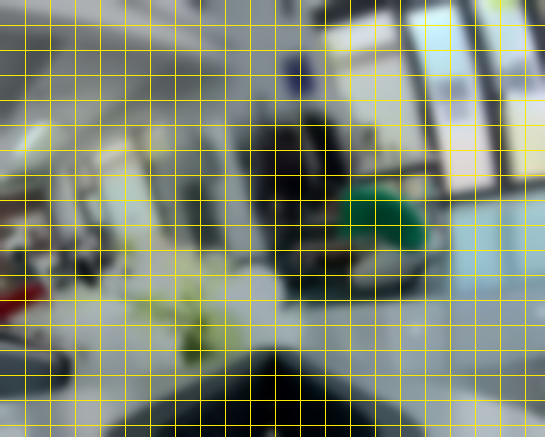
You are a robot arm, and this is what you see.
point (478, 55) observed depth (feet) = 8
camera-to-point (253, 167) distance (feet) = 11
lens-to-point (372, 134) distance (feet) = 9
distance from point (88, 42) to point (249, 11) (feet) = 6
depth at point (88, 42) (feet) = 7
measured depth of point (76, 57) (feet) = 7
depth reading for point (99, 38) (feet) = 6
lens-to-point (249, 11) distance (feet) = 10
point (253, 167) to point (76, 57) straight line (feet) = 7
